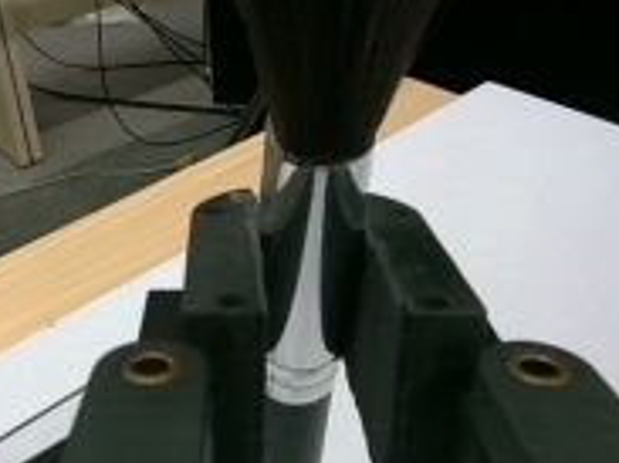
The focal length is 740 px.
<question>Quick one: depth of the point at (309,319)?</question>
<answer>0.102 m</answer>
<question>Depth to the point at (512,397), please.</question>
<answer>0.069 m</answer>
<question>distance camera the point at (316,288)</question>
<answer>0.099 m</answer>
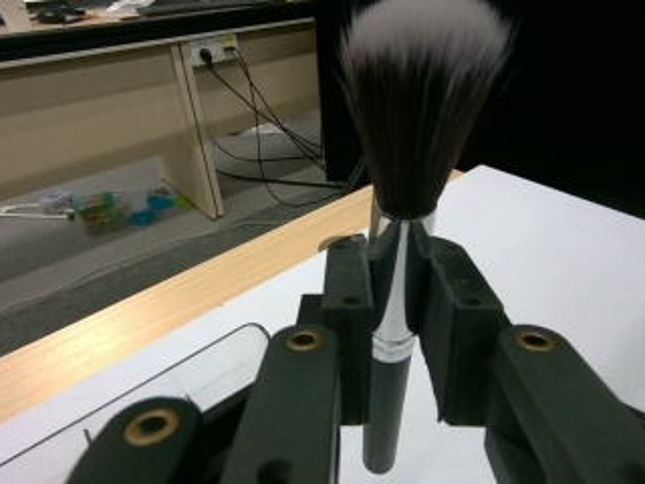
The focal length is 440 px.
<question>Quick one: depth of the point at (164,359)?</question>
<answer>0.345 m</answer>
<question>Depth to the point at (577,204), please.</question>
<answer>0.470 m</answer>
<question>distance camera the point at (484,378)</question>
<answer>0.077 m</answer>
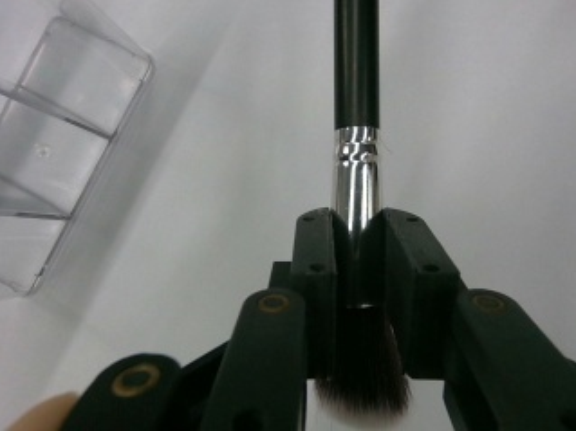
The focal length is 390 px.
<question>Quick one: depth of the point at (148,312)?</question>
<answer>0.182 m</answer>
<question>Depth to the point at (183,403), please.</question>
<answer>0.060 m</answer>
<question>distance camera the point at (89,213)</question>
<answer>0.191 m</answer>
